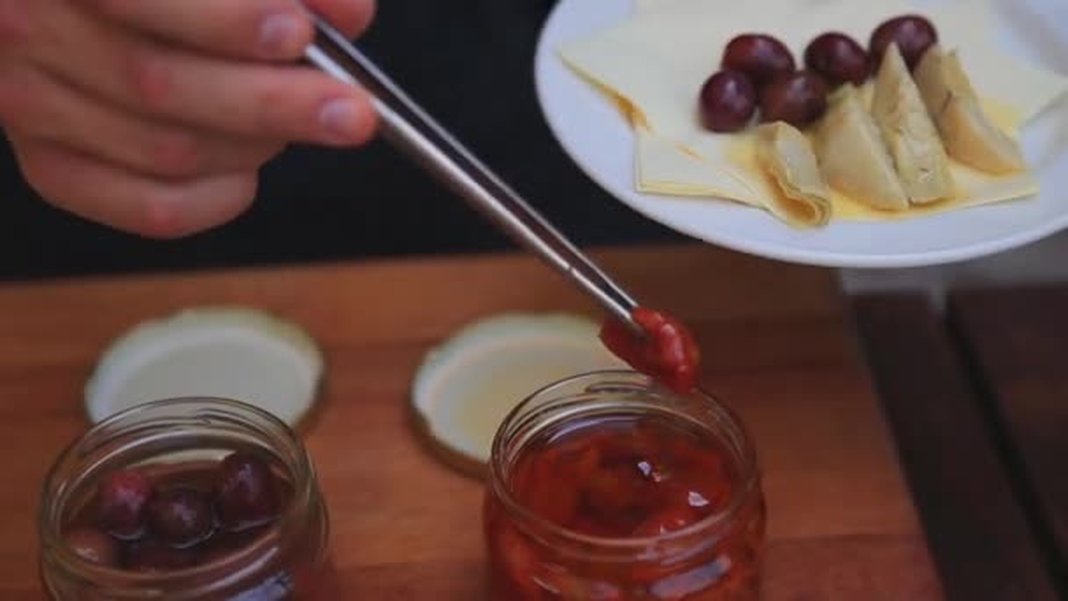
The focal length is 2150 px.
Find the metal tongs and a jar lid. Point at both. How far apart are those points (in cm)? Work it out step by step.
Metal tongs: at (462, 171), depth ≈ 52.8 cm
Jar lid: at (209, 362), depth ≈ 70.4 cm
Offset across the image ≈ 10.3 cm
Depth offset = 70.4 - 52.8 = 17.6 cm
Straight-line distance = √(offset across the image² + depth offset²) = √(10.3² + 17.6²) = 20.4 cm
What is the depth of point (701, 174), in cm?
63.9
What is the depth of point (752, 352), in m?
0.701
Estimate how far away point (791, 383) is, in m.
0.690
